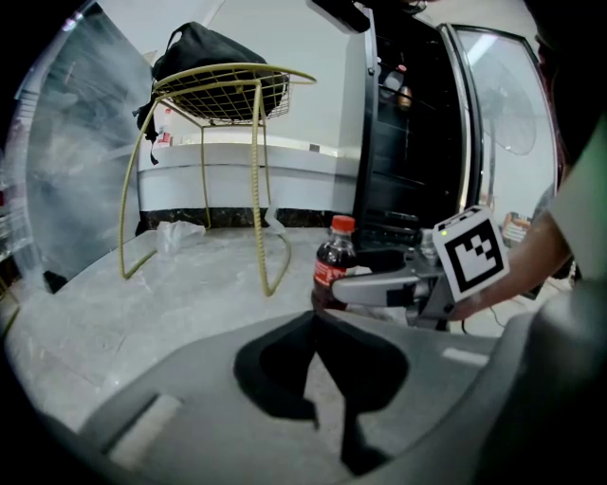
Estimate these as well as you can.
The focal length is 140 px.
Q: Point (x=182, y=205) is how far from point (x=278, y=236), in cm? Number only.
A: 49.2
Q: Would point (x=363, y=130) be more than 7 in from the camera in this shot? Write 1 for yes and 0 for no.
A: 1
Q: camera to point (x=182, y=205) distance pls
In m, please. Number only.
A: 0.533
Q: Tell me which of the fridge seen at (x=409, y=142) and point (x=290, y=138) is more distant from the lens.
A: point (x=290, y=138)
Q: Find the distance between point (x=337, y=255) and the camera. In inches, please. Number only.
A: 7.2
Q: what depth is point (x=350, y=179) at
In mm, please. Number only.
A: 388
